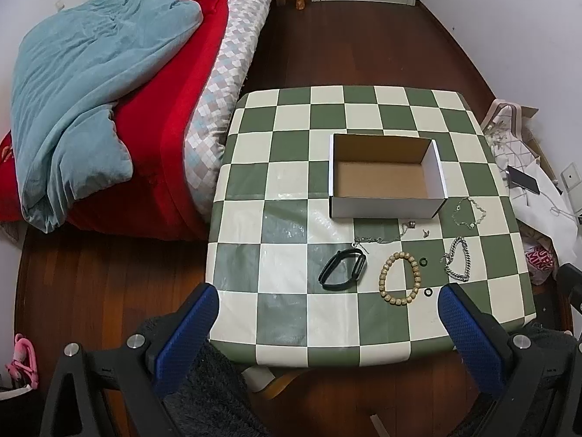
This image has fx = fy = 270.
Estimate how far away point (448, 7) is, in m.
1.298
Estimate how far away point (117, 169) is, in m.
0.398
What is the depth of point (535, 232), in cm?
63.6
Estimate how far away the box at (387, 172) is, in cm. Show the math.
True span: about 13.4 cm
Endpoints: (387, 218), (388, 135)
Apparent span = sqrt((388 - 387)^2 + (218 - 135)^2) = 83 px
Distance from the camera = focal length * true span / apparent span = 270 * 13.4 / 83 = 43.6 cm
